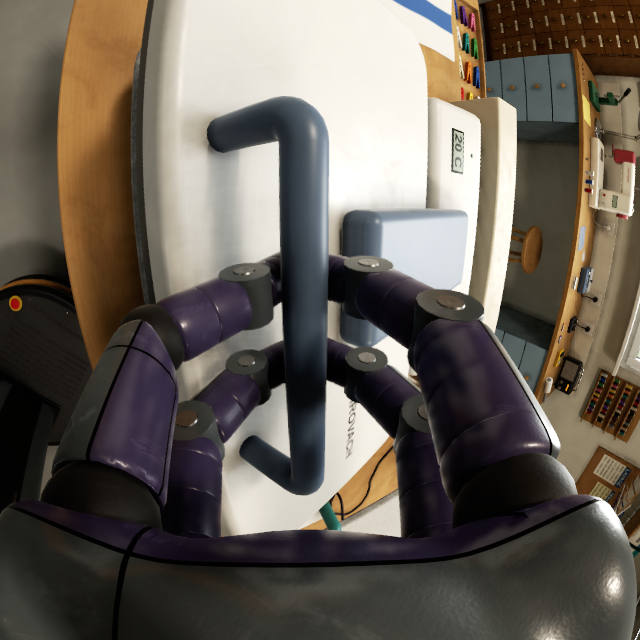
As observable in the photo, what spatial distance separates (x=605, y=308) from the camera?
1641 mm

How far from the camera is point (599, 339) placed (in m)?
1.710

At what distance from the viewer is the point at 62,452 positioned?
0.040 metres

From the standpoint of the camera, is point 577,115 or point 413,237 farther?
point 577,115

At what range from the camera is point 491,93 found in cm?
152.6

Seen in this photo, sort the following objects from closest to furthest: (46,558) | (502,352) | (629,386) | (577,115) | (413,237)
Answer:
(46,558), (502,352), (413,237), (577,115), (629,386)

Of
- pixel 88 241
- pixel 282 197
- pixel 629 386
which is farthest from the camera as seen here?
pixel 629 386

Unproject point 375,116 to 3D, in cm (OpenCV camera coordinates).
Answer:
(4.3, -15.6, 21.4)

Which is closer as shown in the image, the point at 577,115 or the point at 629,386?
the point at 577,115

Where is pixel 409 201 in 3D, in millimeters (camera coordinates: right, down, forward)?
(85, -113, 289)

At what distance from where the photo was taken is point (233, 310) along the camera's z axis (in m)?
0.102

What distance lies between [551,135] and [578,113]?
485 millimetres

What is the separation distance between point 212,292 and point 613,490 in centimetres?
309.2

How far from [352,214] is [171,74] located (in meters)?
0.139

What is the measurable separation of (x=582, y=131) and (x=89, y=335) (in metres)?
2.124

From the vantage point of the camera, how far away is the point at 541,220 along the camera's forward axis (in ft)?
6.411

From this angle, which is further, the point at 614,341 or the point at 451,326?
the point at 614,341

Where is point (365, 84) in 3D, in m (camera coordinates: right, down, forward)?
(0.033, -0.173, 0.194)

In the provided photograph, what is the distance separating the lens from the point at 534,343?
174.7cm

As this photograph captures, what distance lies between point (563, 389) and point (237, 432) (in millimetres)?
2503

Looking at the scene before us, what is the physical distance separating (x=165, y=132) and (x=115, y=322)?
30.4cm

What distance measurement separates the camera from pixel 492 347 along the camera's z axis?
0.225 feet

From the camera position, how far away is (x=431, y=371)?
71mm
